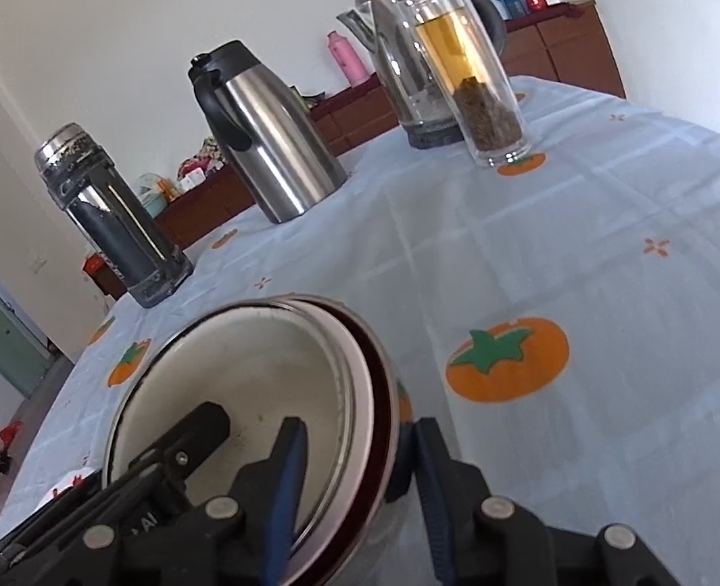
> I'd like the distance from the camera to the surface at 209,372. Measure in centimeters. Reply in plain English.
The surface at 209,372 sits 17.0 cm from the camera.
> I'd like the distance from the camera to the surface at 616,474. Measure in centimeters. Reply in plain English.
The surface at 616,474 sits 12.3 cm from the camera.
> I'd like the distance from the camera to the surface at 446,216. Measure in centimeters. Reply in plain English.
The surface at 446,216 sits 34.1 cm from the camera.
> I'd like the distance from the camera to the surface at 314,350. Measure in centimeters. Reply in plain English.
The surface at 314,350 sits 14.5 cm from the camera.
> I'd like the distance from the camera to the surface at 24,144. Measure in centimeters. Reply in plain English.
The surface at 24,144 sits 228.3 cm from the camera.
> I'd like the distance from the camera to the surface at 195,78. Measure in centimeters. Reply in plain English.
The surface at 195,78 sits 46.2 cm from the camera.
